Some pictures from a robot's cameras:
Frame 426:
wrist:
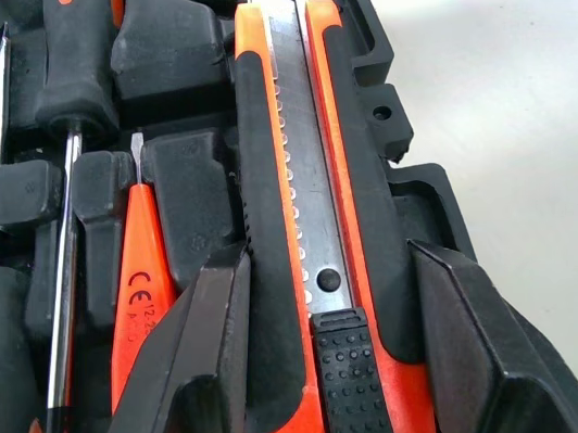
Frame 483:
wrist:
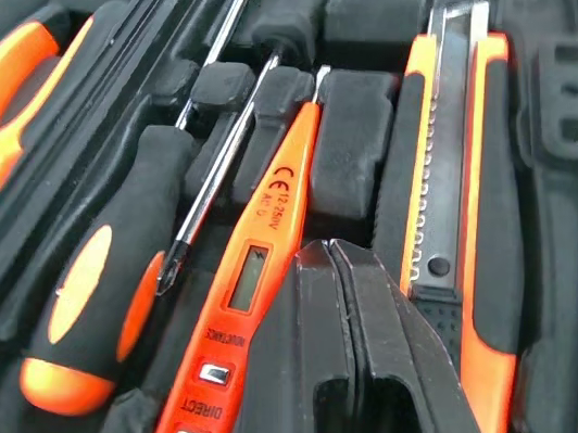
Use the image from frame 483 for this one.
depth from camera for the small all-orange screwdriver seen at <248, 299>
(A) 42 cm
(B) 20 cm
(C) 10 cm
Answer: (C) 10 cm
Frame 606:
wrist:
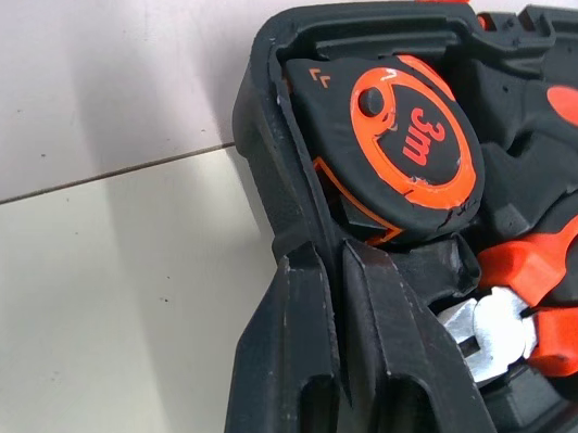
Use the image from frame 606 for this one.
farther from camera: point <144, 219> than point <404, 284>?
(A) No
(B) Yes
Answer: (B) Yes
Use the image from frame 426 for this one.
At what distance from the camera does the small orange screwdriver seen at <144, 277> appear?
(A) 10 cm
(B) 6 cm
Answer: (A) 10 cm
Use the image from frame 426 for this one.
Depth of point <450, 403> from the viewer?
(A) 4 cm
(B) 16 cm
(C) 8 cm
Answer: (C) 8 cm
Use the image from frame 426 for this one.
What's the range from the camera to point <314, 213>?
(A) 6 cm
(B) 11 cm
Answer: (B) 11 cm
